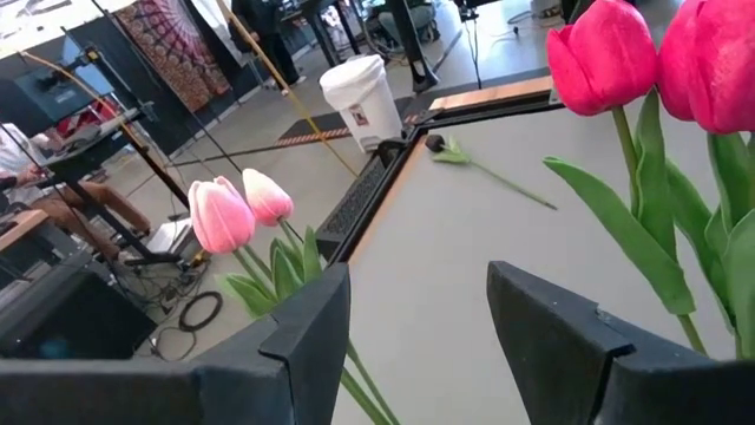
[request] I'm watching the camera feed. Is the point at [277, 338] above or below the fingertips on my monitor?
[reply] The point at [277, 338] appears below the fingertips in the picture.
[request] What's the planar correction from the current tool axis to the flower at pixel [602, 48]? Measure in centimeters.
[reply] The gripper should go 8.1 centimetres to the right and 6.7 centimetres up.
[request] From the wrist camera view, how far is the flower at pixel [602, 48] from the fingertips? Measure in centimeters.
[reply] 12.8 centimetres, roughly.
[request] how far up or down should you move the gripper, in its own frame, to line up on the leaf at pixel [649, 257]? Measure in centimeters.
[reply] For the arm to point straight at the leaf at pixel [649, 257], its up/down shift in the gripper's frame is 2.4 centimetres down.
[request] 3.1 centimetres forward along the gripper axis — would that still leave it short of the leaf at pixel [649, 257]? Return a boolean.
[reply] True
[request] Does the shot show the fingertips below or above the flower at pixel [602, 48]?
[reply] The fingertips appear below the flower at pixel [602, 48] in the shot.
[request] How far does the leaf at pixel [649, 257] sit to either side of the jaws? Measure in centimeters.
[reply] Roughly 11.7 centimetres to the right.
